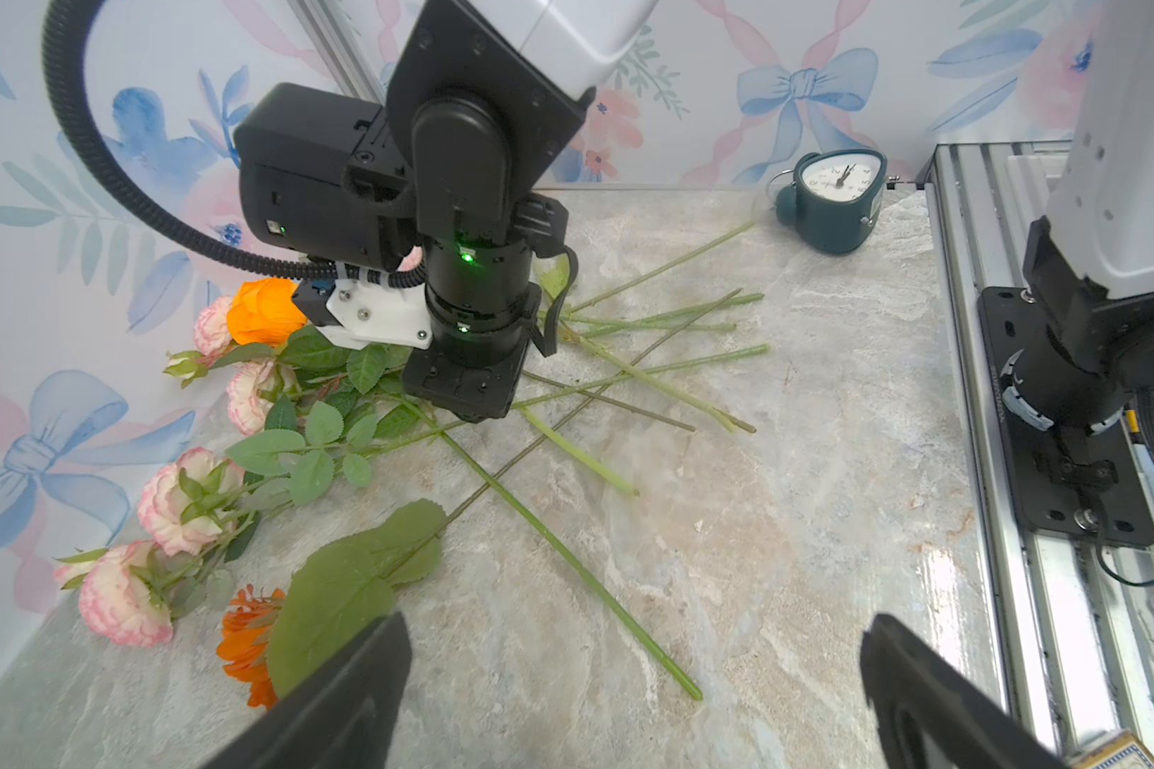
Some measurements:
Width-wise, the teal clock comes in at 9 centimeters.
